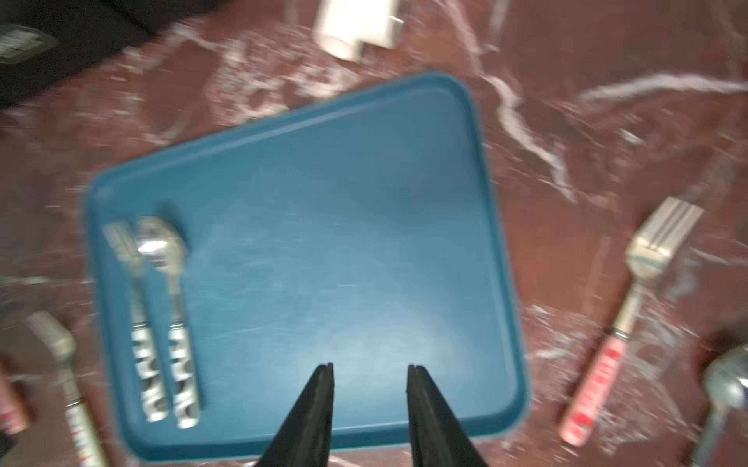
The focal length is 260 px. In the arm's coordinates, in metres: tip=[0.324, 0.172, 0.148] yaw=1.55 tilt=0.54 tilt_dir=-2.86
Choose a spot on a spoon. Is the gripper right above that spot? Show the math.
Spoon: pixel (162, 247)
Going straight down, the gripper lands at: (396, 303)
Offset right in the picture ≈ -0.208 m
Offset up in the picture ≈ 0.042 m
Picture right, in the arm's axes = (cos(yaw), sin(yaw)) = (cos(1.55), sin(1.55)) = (0.021, 1.000)
Picture up, in the arm's axes = (-sin(yaw), cos(yaw)) = (-1.000, 0.021)
Move = offset right * picture right + offset up * picture up = -0.208 * (0.021, 1.000) + 0.042 * (-1.000, 0.021) = (-0.046, -0.207) m
Goal = tip + move = (0.324, 0.172) + (-0.046, -0.207) = (0.278, -0.035) m
Distance to move = sqrt((-0.046)^2 + (-0.207)^2) = 0.212 m
Lined up (within 0.02 m)? 0.212 >= 0.02, so no
